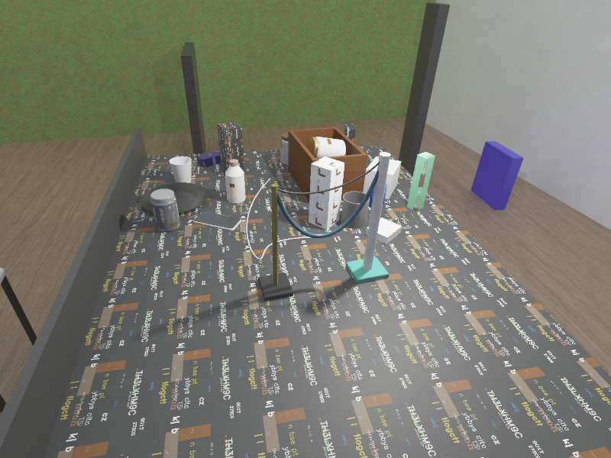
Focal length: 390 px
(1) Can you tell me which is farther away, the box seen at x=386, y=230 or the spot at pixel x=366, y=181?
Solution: the spot at pixel x=366, y=181
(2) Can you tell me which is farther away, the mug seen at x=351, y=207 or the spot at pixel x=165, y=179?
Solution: the spot at pixel x=165, y=179
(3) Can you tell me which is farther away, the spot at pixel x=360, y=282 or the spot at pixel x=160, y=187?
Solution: the spot at pixel x=160, y=187
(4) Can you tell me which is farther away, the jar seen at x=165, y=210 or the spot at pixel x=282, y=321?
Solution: the jar seen at x=165, y=210
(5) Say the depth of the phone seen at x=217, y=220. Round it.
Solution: approximately 1.2 metres
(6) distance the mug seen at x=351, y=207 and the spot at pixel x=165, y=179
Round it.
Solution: approximately 0.8 metres
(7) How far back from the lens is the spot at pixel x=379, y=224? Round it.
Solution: approximately 1.2 metres
